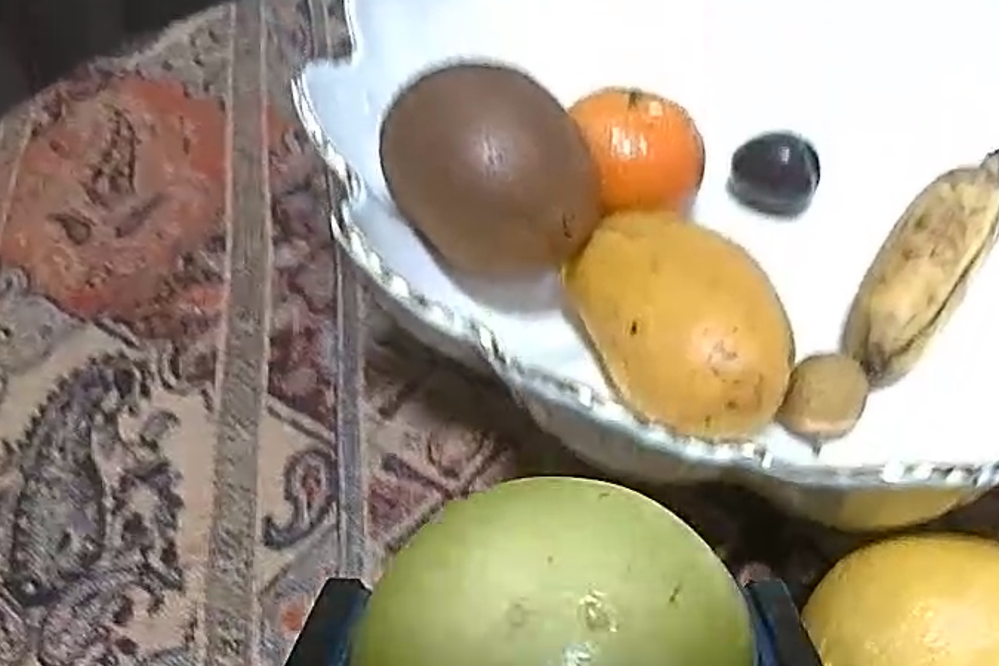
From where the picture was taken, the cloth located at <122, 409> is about 24 centimetres away.
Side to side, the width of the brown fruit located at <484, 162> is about 6 centimetres.
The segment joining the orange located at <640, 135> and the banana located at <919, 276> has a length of 9 centimetres.
